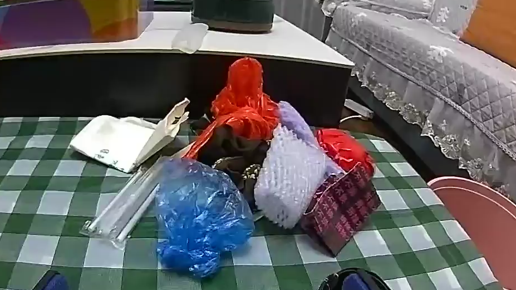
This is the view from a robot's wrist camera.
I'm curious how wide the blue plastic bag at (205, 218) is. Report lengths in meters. 0.073 m
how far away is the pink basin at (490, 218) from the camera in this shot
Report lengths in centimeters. 43.3 cm
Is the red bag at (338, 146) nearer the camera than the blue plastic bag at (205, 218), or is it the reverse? The blue plastic bag
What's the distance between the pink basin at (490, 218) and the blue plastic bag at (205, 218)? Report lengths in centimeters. 51.8 cm
